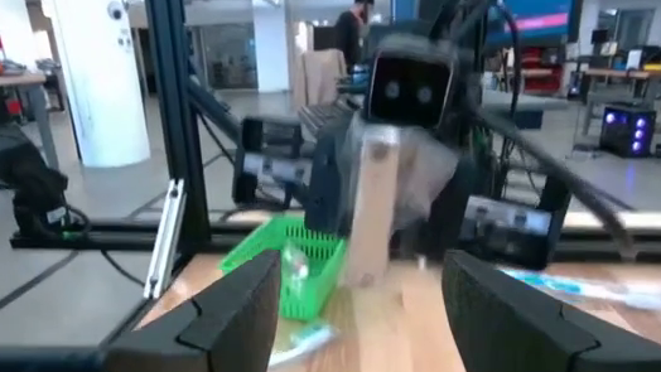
What's the approach-axis offset to the green basket at (x=302, y=305) from the fingertips?
(A) 25 cm (B) 41 cm
(A) 25 cm
Looking at the image, how far left or right of the fingertips is the green basket at (x=302, y=305)?
(A) right 3 cm (B) left 3 cm
(B) left 3 cm
In the picture from the camera on the wrist, what's the up/down difference between the green basket at (x=302, y=305) and the gripper's direction line?
(A) down 19 cm (B) up 19 cm
(A) down 19 cm
